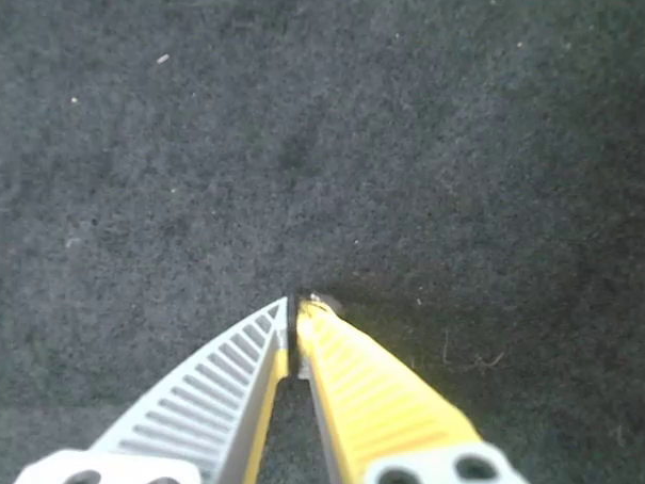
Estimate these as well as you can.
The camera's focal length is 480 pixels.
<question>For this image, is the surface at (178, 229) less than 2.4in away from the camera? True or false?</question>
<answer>false</answer>
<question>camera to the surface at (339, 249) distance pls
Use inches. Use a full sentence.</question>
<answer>The z-distance from the camera to the surface at (339, 249) is 4.8in.</answer>
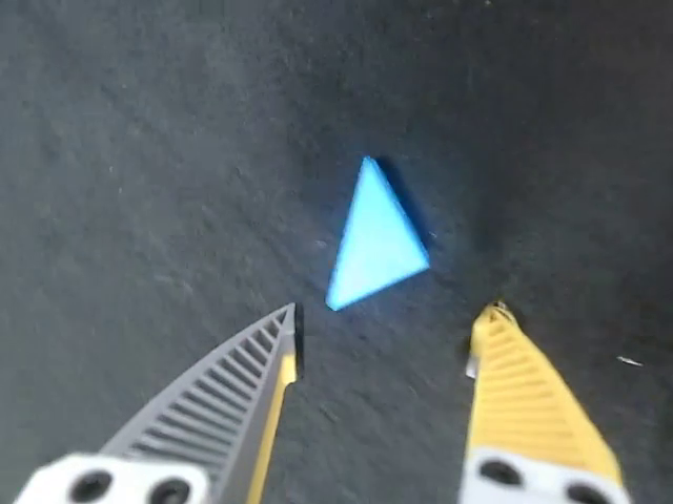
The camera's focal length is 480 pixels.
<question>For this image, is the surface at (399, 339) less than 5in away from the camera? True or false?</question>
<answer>false</answer>
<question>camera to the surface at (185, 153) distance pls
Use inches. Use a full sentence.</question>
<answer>The z-distance from the camera to the surface at (185, 153) is 6.2in.</answer>
